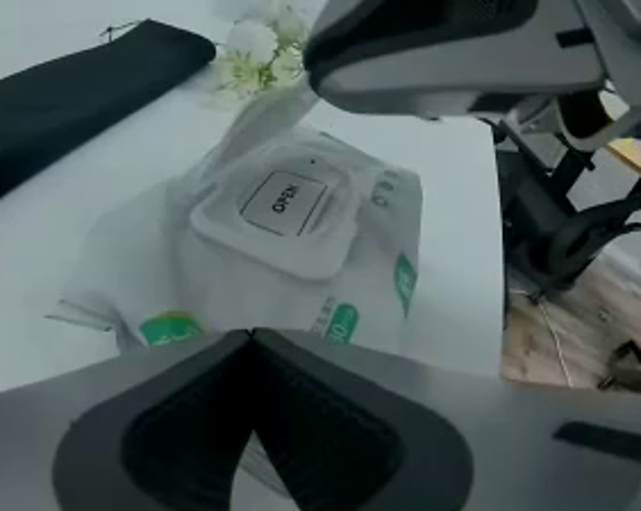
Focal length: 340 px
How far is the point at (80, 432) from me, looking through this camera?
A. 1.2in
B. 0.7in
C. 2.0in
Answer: C. 2.0in
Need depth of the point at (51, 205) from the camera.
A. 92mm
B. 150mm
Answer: B. 150mm
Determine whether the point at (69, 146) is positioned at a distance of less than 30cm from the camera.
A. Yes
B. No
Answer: A. Yes
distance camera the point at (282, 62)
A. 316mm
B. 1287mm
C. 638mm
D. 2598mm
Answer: A. 316mm
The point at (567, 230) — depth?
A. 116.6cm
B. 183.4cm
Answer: A. 116.6cm
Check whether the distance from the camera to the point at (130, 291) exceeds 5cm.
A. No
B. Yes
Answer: B. Yes
